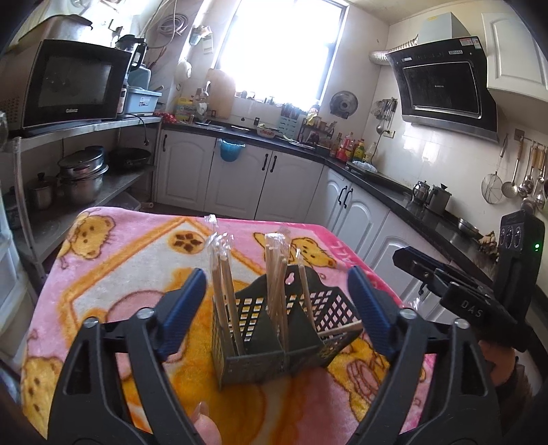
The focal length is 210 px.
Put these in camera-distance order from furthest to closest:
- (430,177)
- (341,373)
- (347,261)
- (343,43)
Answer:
1. (343,43)
2. (430,177)
3. (347,261)
4. (341,373)

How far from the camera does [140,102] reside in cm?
91.4

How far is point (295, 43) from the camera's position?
161.2 cm

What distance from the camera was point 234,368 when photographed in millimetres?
175

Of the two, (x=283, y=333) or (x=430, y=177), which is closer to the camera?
(x=283, y=333)

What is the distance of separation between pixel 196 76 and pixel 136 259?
6.154 feet

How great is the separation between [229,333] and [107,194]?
3.222 ft

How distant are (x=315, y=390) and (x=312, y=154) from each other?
4.871 feet

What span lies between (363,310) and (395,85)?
223.1cm

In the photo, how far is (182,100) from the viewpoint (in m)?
1.562

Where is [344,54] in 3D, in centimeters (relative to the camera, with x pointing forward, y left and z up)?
(161.2, -73.0, 169.6)

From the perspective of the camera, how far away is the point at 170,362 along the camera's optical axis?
21.0 centimetres

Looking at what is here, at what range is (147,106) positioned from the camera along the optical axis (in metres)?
1.020

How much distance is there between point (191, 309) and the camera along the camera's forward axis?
9.2cm

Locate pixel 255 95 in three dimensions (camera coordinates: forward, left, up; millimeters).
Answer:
(1773, 170, 1173)

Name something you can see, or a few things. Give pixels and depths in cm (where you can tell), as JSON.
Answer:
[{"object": "dark utensil basket", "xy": [281, 329]}, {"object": "pink blanket", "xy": [113, 274], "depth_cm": 29.9}]

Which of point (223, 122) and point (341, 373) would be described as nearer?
point (341, 373)

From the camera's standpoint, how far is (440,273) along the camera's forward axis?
133 millimetres
